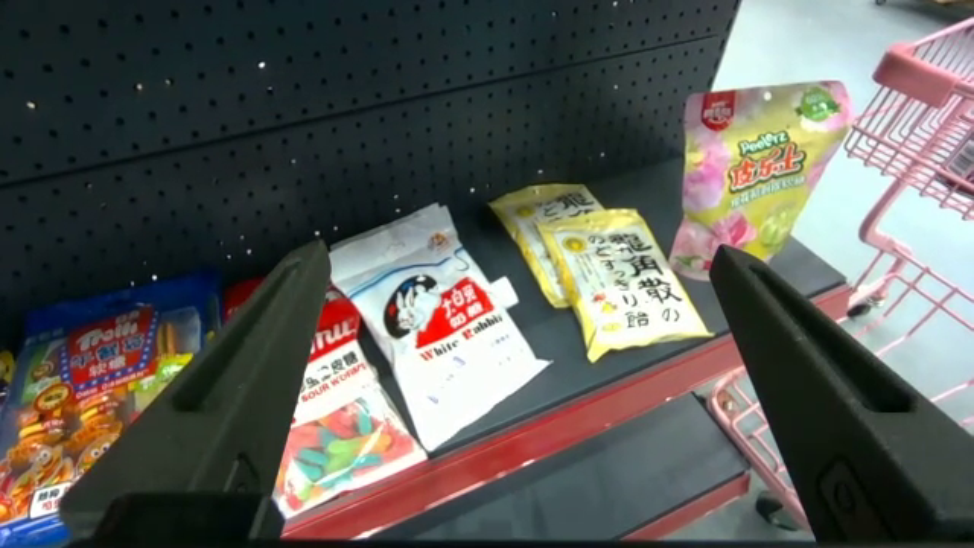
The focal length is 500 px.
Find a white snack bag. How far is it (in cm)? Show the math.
Location: (407, 274)
Edge pixels: (372, 231), (488, 409)
Apparent size = √((488 − 372)² + (409 − 231)²) = 212 px
Real size ≈ 21.5 cm
Depth = focal length × real size / apparent size = 500 × 21.5 / 212 = 50.7 cm
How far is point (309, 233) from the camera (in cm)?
56.8
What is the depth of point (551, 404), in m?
0.465
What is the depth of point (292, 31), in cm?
43.5
